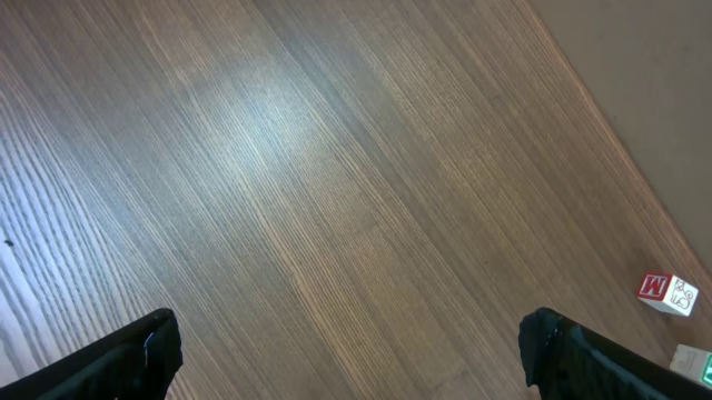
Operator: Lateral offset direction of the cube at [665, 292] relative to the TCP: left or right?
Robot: right
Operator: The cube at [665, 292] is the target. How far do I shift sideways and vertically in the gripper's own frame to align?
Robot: 30.0 cm right; 16.1 cm down
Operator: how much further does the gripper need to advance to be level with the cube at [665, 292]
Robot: 20.3 cm
